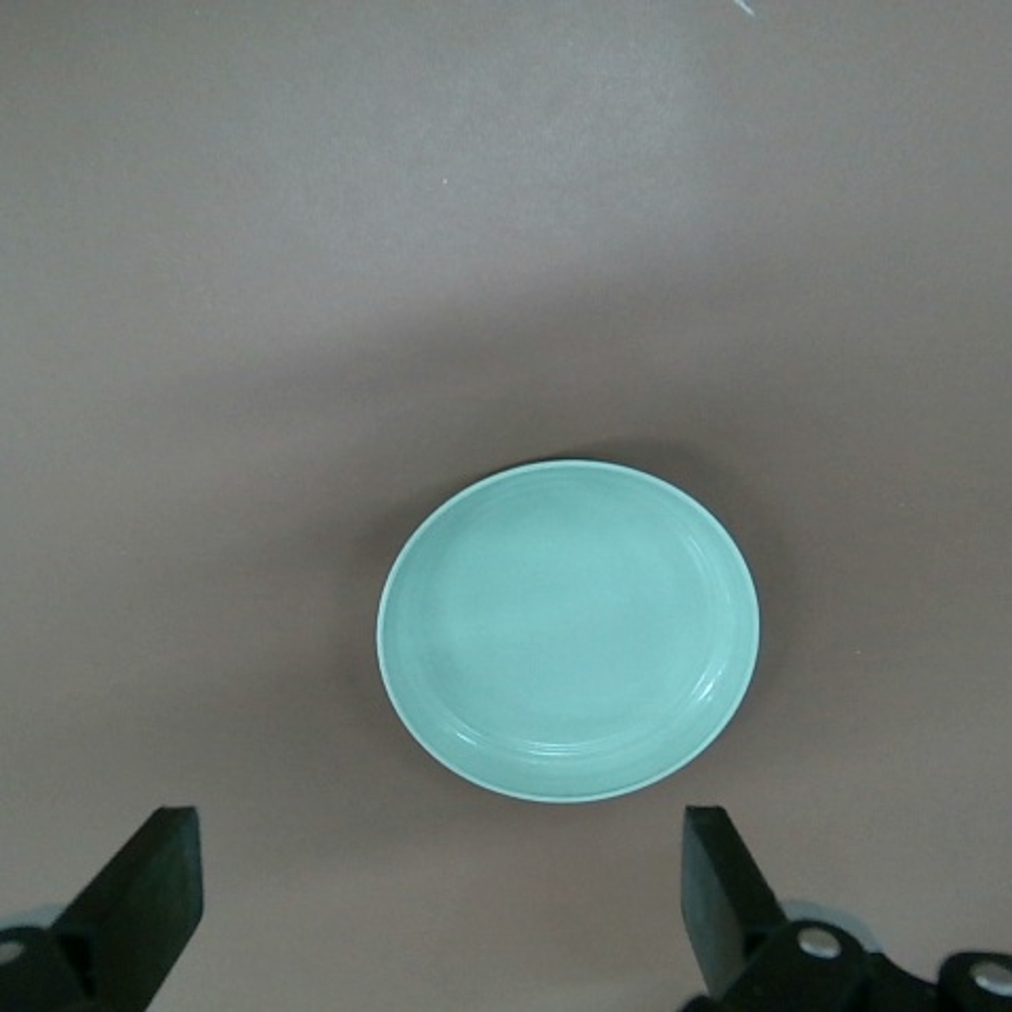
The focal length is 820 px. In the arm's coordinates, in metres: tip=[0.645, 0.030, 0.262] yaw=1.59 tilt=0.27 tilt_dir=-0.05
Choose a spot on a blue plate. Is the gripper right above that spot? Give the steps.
Blue plate: pixel (566, 620)
Spot straight below the gripper: (483, 450)
Offset right in the image ≈ 0.042 m
Offset up in the image ≈ -0.095 m
Image right, in the arm's axes = (cos(yaw), sin(yaw)) = (cos(1.59), sin(1.59)) = (-0.019, 1.000)
Image up, in the arm's axes = (-sin(yaw), cos(yaw)) = (-1.000, -0.019)
Move = offset right · image right + offset up · image up = 0.042 · (-0.019, 1.000) + (-0.095) · (-1.000, -0.019) = (0.094, 0.044) m
New position = tip + move = (0.645, 0.030) + (0.094, 0.044) = (0.739, 0.074) m
Distance to move = √(0.094² + 0.044²) = 0.104 m
Lined up (within 0.02 m)? 0.104 ≥ 0.02, so no
